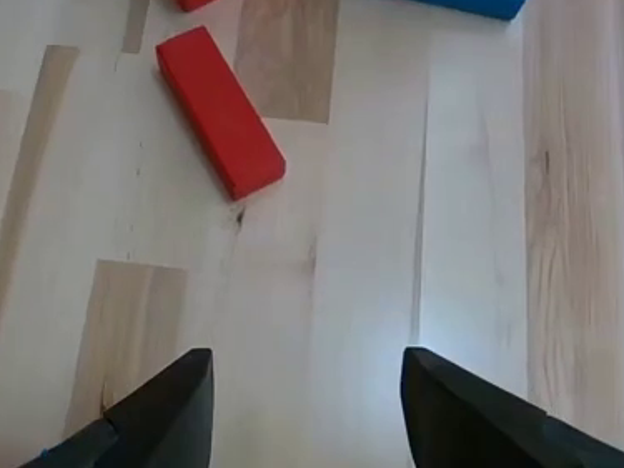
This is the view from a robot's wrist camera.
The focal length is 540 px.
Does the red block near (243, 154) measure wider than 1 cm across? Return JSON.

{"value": true}

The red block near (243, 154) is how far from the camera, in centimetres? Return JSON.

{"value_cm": 21.9}

